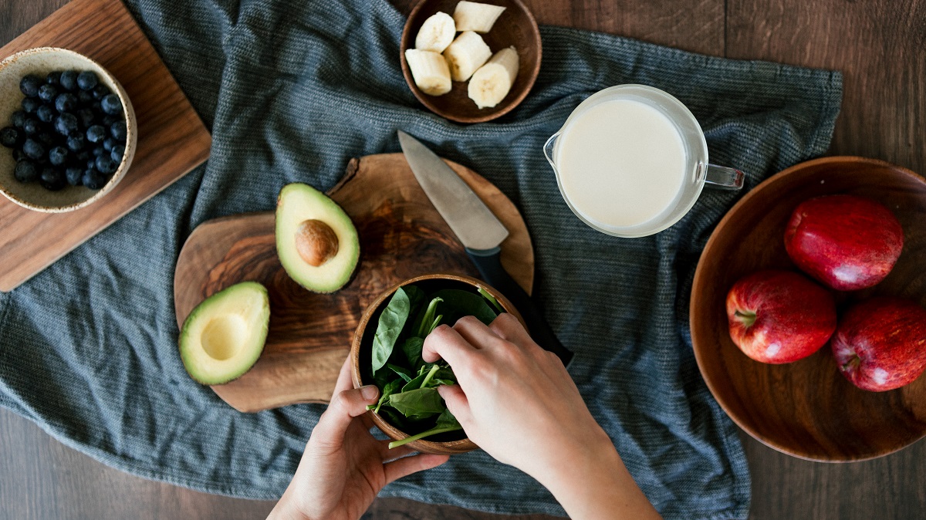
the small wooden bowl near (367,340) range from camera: 597mm
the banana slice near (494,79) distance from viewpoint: 692mm
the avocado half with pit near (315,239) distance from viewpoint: 646mm
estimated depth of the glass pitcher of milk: 668mm
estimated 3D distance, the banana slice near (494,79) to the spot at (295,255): 235mm
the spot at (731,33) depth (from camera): 725mm
